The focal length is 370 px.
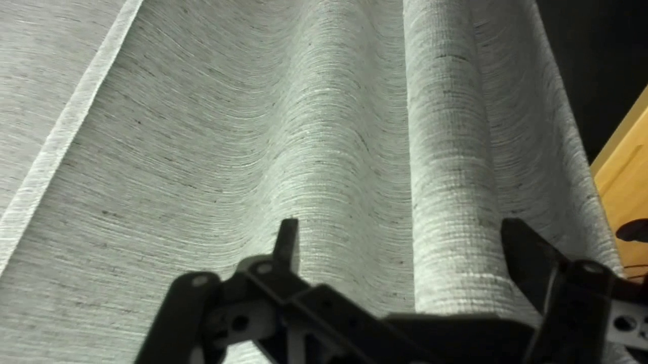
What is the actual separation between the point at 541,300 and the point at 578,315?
0.045 m

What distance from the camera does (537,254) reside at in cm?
13.1

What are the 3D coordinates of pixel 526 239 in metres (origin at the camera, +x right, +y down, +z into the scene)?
(0.075, 0.021, 0.139)

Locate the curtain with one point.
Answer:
[324,136]

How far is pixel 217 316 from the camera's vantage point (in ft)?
0.353

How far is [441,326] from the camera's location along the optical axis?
92 millimetres

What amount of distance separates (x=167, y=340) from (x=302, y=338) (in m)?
0.032

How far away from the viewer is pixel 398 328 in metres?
0.090

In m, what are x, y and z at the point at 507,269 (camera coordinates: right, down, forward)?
(0.072, 0.034, 0.148)

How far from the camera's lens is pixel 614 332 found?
0.373 feet

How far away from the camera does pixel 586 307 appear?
9.0cm

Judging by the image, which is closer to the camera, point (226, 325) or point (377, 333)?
point (377, 333)

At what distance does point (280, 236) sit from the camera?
139 mm

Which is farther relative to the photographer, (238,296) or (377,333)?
(238,296)

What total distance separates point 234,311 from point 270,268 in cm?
1.6

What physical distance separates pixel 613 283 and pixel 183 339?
0.121 metres

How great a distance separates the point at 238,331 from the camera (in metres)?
0.115
